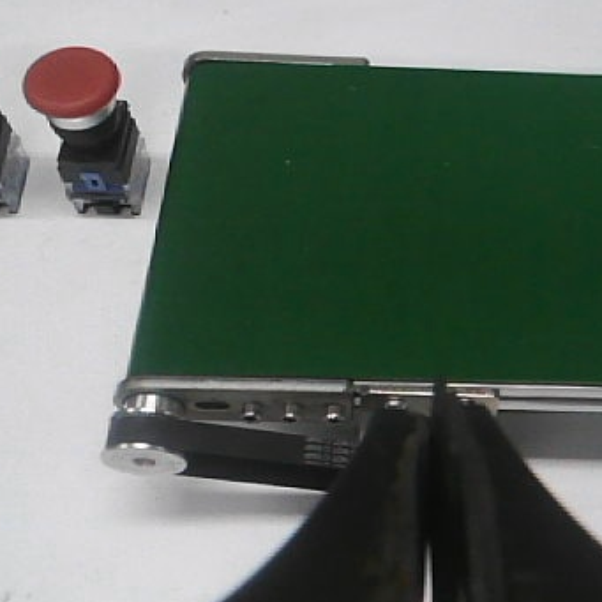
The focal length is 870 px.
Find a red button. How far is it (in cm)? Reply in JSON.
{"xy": [73, 82], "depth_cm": 36.2}
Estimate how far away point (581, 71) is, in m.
0.484
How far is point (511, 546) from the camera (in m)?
0.077
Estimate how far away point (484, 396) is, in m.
0.304
